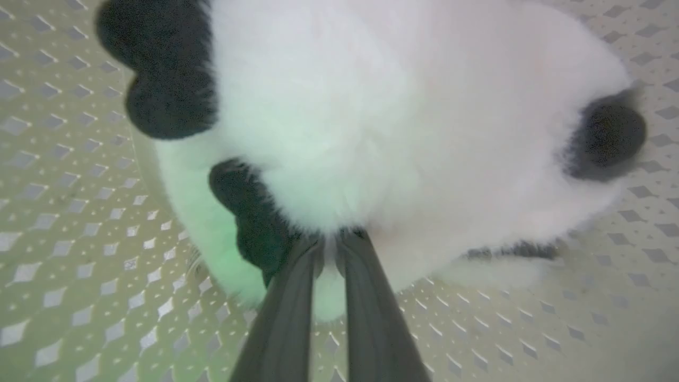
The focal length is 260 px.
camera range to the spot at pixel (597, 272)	0.127 meters
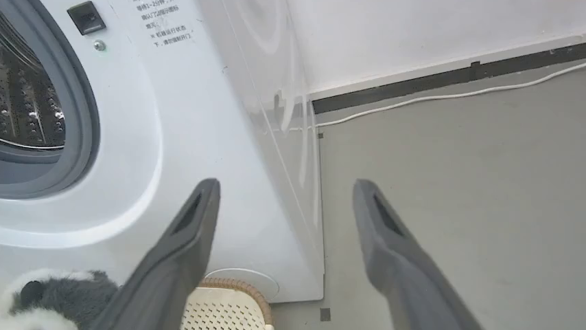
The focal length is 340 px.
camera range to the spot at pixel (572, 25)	0.742 meters
